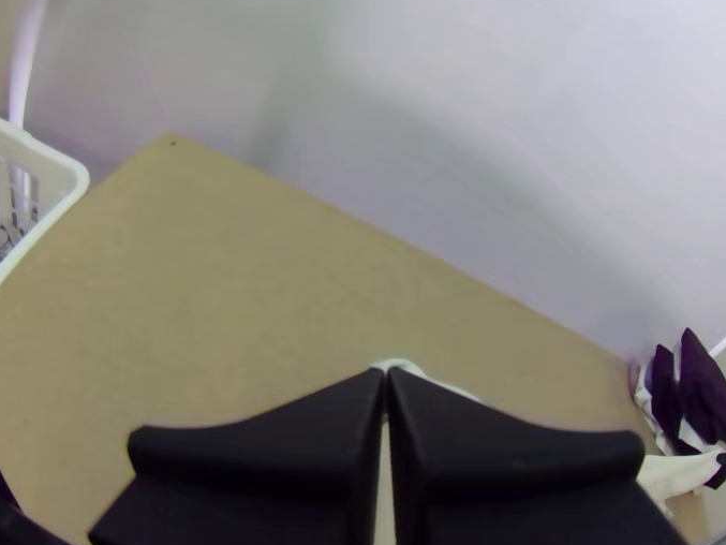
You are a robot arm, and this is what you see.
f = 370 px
From where this photo was taken, how far away is the point at (479,344) in metres? No need to be exact. Reply in plain English.
Answer:
About 0.45 m from the camera.
What is the distance between the camera and the point at (635,532) in metres? No need to be exact. Reply in plain English.
Answer:
Approximately 0.03 m.
What is the direct line distance between the point at (405,14) and the point at (605,120) in metres? No need to be exact. Reply in plain English.
Answer:
My estimate is 0.34 m.
What is the direct line distance between the point at (479,344) and the point at (632,489) in metres? No need to be exact. Reply in plain English.
Answer:
Best guess: 0.43 m.
Checking: how far is the point at (605,120) from my camera right now in metres? No need to be exact. Reply in plain English.
Answer:
It's roughly 0.45 m from the lens.
